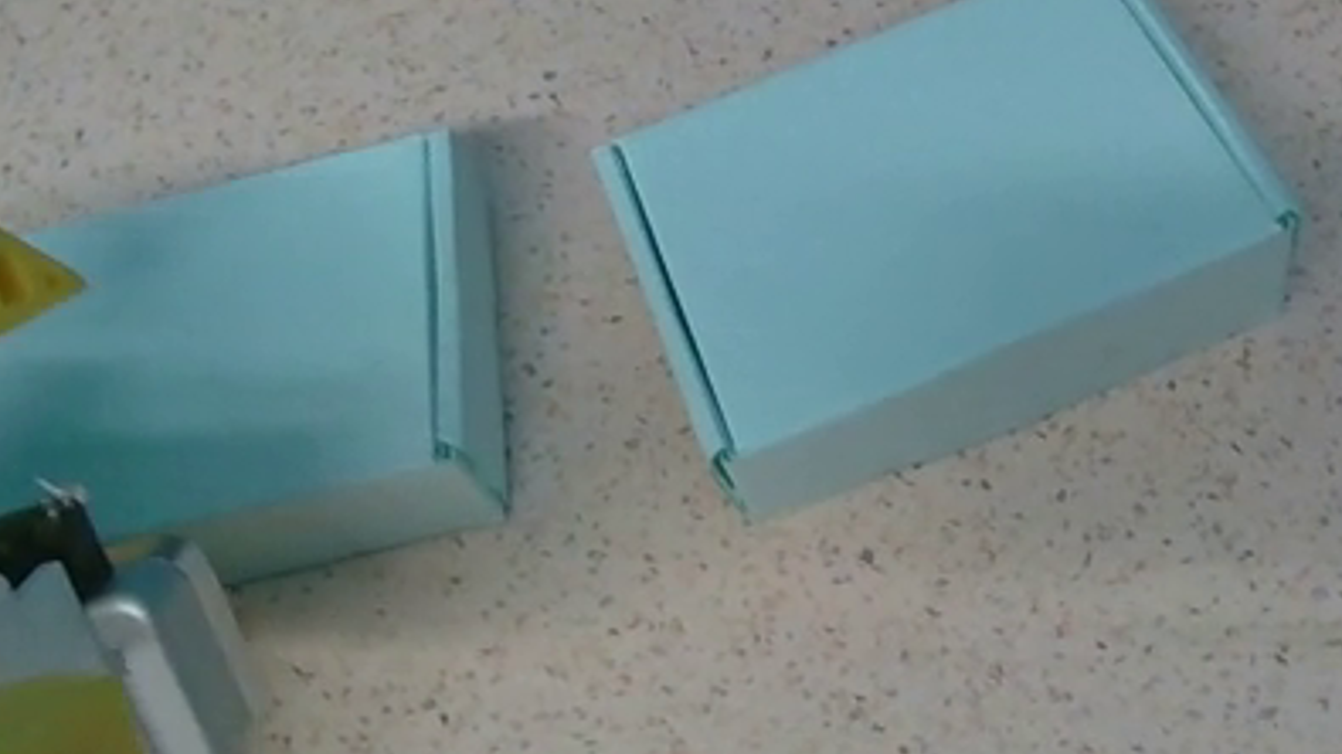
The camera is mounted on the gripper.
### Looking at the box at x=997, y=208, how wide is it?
Just about 15.1 centimetres.

